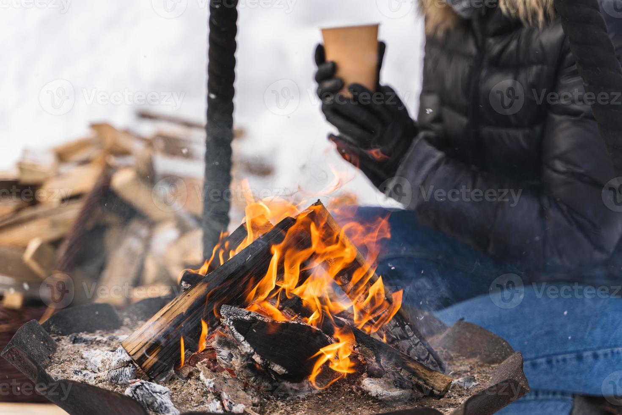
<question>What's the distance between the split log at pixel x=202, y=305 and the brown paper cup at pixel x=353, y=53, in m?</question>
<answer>Approx. 0.43 metres</answer>
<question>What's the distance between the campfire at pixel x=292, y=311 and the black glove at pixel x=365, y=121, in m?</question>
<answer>Approx. 0.41 metres</answer>
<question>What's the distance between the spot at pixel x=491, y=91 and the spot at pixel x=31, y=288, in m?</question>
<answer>Approx. 0.99 metres</answer>
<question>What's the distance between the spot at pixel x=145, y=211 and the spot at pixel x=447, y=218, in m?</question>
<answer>Approx. 0.83 metres</answer>
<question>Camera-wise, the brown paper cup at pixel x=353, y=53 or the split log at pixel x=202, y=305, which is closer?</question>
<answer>The split log</answer>
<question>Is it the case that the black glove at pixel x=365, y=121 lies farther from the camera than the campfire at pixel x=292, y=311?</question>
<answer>Yes</answer>
